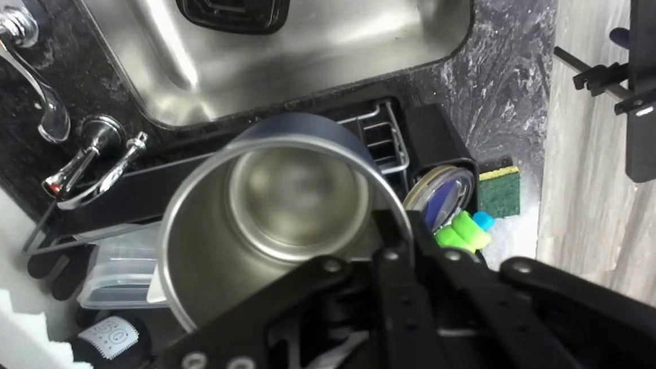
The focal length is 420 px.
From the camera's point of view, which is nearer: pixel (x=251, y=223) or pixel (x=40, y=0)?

pixel (x=251, y=223)

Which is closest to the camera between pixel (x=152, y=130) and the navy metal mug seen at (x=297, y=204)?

navy metal mug seen at (x=297, y=204)

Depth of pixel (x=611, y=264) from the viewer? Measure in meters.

2.006

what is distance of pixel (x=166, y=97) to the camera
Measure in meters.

0.565

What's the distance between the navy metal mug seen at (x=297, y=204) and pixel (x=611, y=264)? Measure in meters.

2.277

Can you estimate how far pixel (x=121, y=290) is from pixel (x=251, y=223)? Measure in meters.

0.335

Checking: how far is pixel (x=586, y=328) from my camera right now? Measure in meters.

0.105

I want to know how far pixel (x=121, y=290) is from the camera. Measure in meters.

0.473

